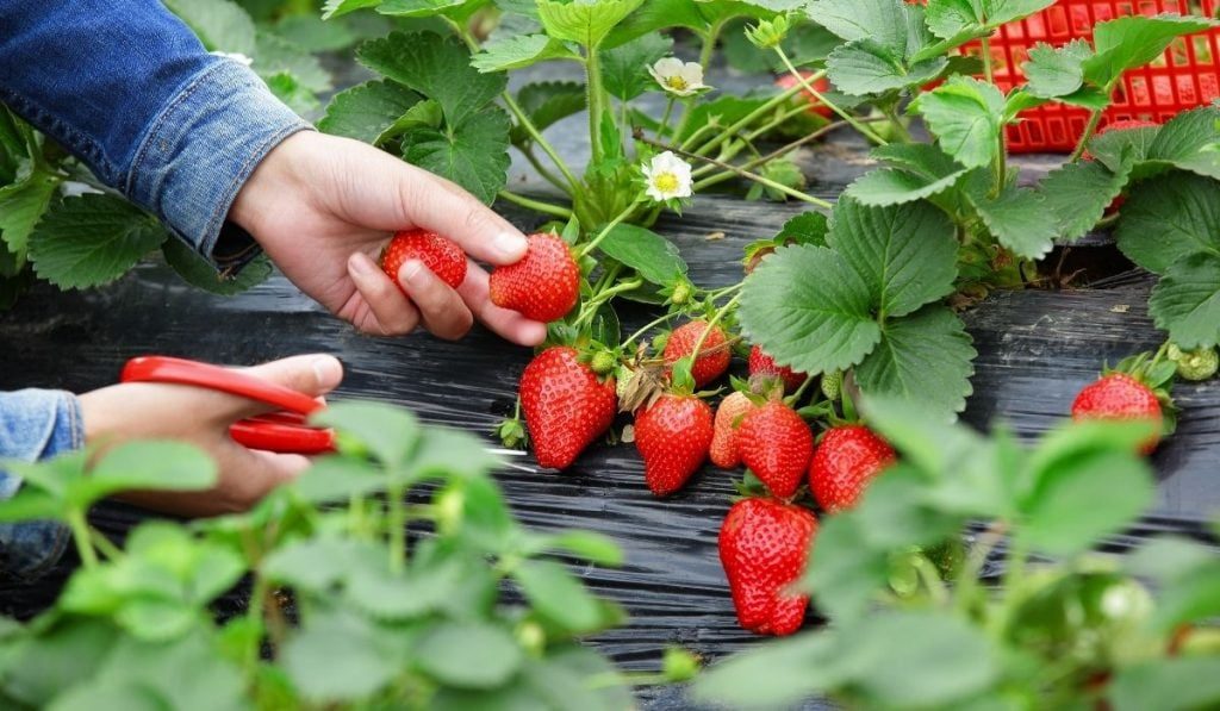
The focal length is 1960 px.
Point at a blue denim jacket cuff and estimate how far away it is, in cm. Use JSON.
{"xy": [210, 155], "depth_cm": 88.9}
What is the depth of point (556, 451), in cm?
83.9
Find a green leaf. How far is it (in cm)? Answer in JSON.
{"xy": [434, 70], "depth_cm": 92.6}
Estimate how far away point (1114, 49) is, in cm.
79.7
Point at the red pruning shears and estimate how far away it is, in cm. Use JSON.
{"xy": [257, 390], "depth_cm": 74.1}
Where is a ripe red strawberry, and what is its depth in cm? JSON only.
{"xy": [766, 562], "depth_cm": 76.4}
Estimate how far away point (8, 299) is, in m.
0.985
